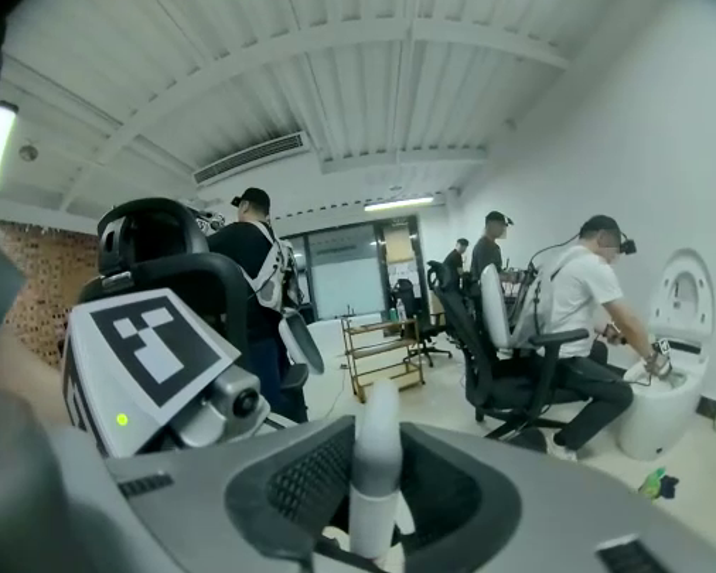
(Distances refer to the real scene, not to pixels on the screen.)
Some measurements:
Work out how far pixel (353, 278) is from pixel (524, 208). 3.43m
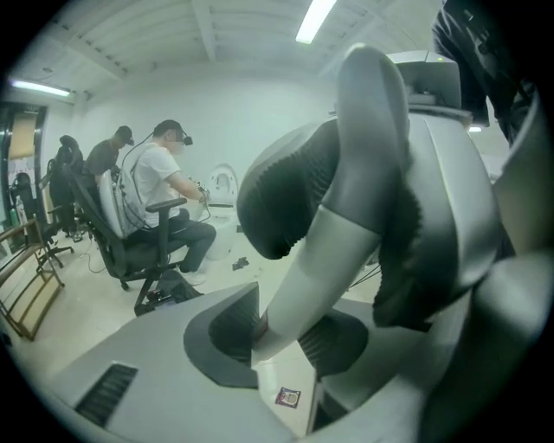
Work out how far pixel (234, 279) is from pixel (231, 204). 0.84m
